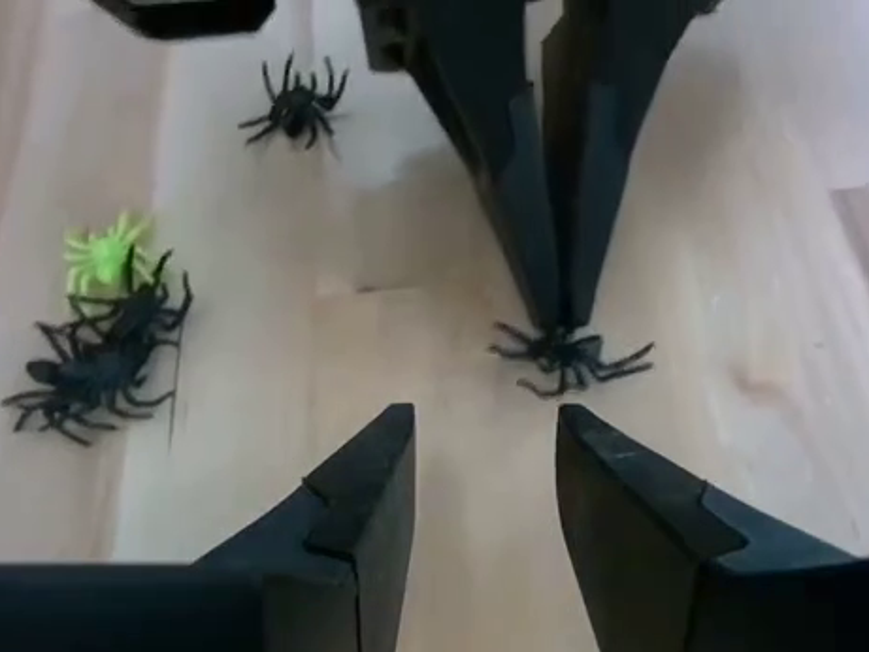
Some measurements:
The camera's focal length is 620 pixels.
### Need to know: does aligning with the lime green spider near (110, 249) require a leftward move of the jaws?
Yes

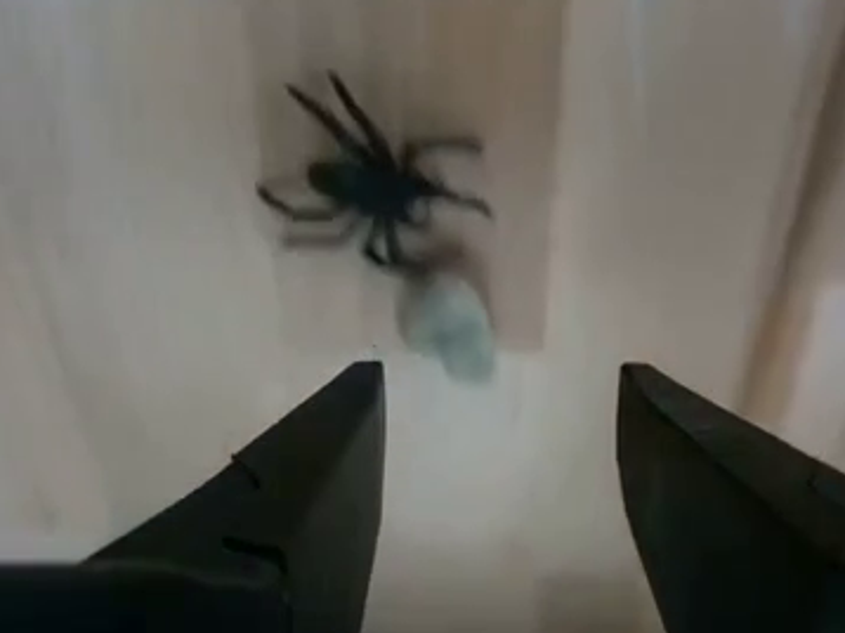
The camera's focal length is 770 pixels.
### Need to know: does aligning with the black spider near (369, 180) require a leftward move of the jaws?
Yes

